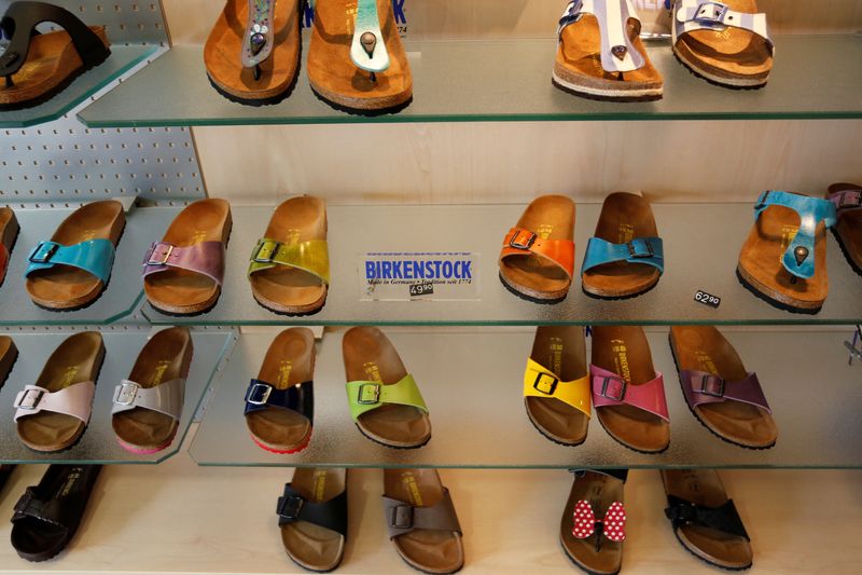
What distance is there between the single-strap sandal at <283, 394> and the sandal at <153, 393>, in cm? 22 centimeters
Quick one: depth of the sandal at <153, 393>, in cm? 164 centimeters
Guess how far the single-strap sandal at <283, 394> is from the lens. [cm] 165 centimeters
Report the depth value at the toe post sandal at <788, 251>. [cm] 146 centimeters
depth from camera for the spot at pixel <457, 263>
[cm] 160 centimeters
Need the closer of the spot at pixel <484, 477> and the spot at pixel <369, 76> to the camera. the spot at pixel <369, 76>
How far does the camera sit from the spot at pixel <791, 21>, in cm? 147 centimeters
